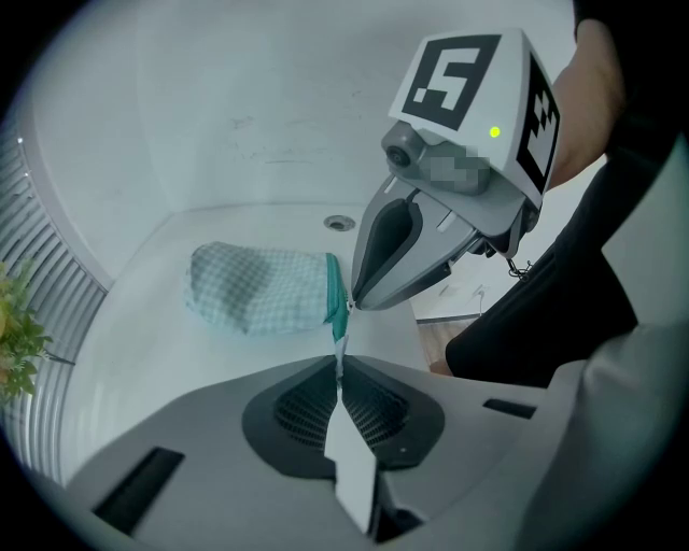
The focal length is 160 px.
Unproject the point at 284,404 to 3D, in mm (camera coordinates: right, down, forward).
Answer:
(-24, 53, 54)

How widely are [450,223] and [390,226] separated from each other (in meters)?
0.059

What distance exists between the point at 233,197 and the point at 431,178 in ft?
1.620

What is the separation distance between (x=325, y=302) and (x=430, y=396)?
0.518 ft

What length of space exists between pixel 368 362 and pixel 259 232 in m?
0.320

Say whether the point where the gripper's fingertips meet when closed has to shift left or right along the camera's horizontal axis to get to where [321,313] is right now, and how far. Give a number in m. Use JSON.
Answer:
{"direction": "left", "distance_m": 0.034}

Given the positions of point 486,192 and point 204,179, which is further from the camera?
point 204,179

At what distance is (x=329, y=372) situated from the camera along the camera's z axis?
99 millimetres

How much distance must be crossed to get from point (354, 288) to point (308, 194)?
350 mm

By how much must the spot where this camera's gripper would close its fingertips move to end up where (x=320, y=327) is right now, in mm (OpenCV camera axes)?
(-36, 9, 81)

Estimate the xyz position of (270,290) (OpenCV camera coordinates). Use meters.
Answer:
(-0.095, 0.018, 0.203)

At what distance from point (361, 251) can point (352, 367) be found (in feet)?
0.325

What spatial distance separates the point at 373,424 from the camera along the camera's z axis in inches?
2.73

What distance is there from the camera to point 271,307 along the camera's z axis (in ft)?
0.613

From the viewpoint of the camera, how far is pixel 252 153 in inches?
12.09

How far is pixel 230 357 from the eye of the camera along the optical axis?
154mm

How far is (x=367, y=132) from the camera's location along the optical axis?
296 millimetres

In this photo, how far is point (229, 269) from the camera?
173 millimetres

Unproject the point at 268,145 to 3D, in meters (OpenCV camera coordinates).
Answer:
(-0.174, -0.306, 0.300)

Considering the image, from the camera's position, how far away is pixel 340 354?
113 mm

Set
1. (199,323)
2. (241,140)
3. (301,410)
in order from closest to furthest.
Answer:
(301,410) → (199,323) → (241,140)

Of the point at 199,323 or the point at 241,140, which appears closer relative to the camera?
the point at 199,323

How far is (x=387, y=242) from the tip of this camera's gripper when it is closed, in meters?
0.097

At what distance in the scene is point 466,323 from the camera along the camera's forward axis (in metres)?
1.056

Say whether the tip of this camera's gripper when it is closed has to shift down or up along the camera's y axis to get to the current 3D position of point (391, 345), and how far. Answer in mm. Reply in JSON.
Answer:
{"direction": "down", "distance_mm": 31}

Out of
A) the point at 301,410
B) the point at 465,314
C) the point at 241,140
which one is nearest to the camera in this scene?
the point at 301,410

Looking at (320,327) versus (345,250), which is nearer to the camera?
(320,327)
